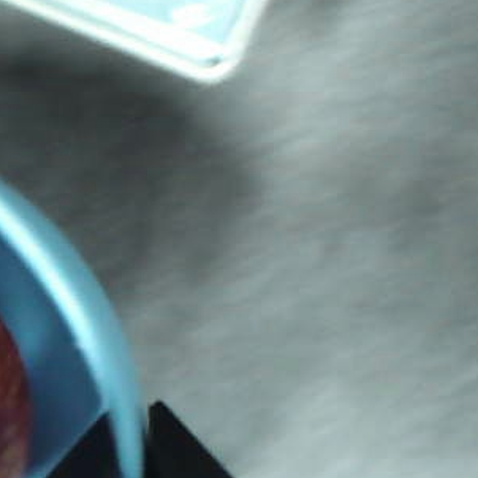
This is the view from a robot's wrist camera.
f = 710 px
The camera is 147mm above the tabletop.
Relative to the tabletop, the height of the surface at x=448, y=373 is 0mm.
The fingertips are 31mm off the tabletop.
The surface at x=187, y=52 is 42mm above the tabletop.
